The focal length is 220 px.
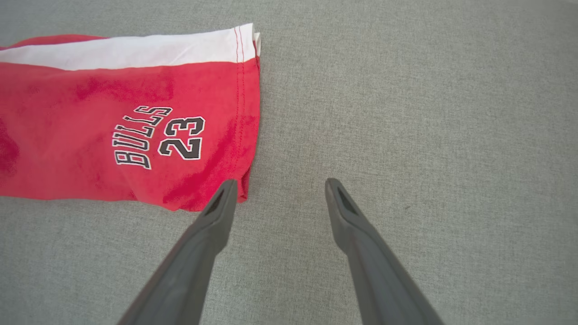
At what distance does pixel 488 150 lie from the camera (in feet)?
0.574

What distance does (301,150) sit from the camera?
7.15 inches

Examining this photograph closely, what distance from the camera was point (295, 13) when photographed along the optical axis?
220mm

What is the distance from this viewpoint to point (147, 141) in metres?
0.161

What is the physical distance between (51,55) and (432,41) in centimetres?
35.0

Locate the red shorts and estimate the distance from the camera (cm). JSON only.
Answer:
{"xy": [67, 135], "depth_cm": 16.4}

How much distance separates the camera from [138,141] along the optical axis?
0.522ft

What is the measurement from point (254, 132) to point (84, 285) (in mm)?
194

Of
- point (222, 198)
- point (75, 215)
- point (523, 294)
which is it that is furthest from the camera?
point (75, 215)

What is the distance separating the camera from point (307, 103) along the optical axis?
19.1 cm

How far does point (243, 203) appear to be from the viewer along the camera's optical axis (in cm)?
17.7

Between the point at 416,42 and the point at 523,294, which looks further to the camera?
the point at 416,42

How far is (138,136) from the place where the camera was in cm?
16.1

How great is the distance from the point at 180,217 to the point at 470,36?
1.028 feet

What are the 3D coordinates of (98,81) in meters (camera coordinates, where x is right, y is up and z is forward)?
(-0.155, 0.079, 0.174)

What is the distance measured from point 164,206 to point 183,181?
2.2cm

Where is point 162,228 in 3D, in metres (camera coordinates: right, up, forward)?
(-0.102, -0.040, 0.178)

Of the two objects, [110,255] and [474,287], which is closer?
[474,287]
